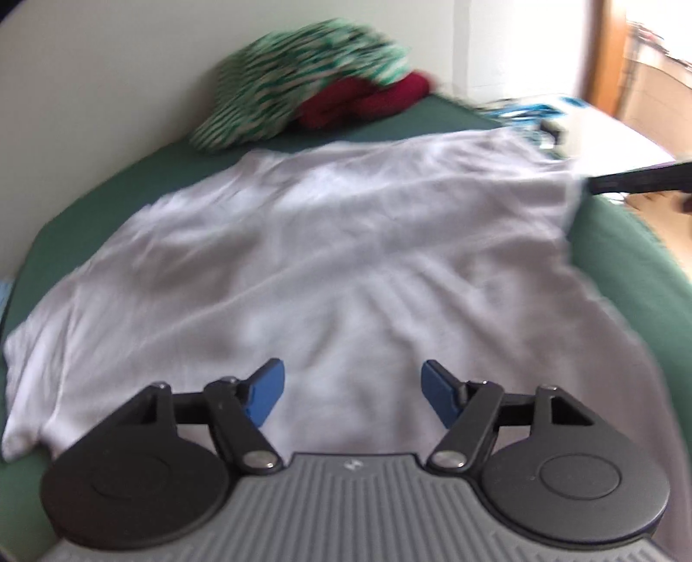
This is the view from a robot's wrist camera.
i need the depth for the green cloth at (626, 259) 204 millimetres
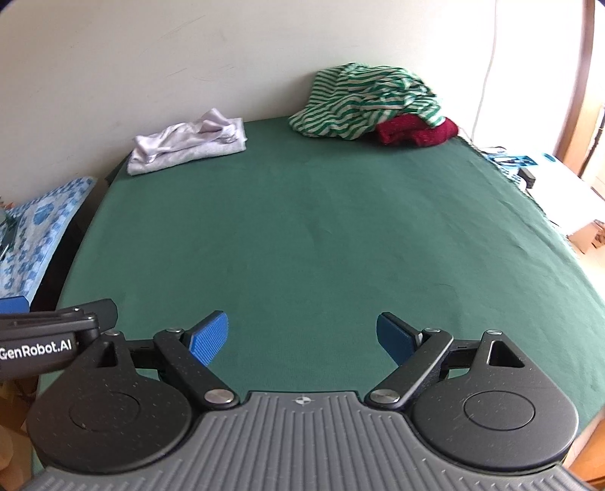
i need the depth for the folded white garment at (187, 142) 484 millimetres
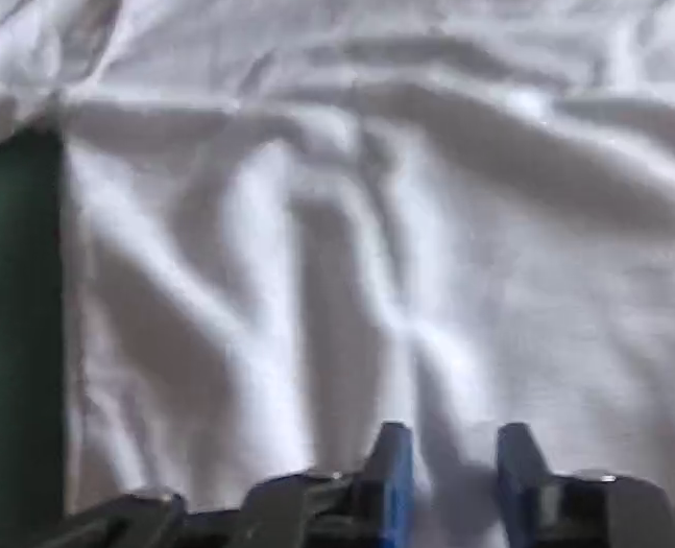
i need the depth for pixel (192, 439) 169 millimetres
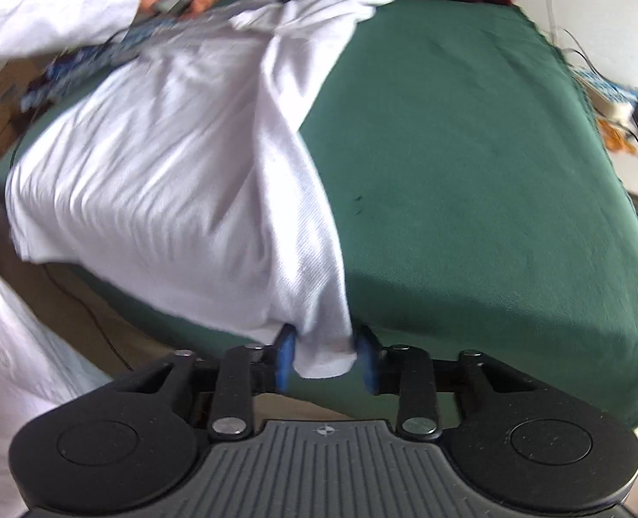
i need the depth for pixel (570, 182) 137 millimetres
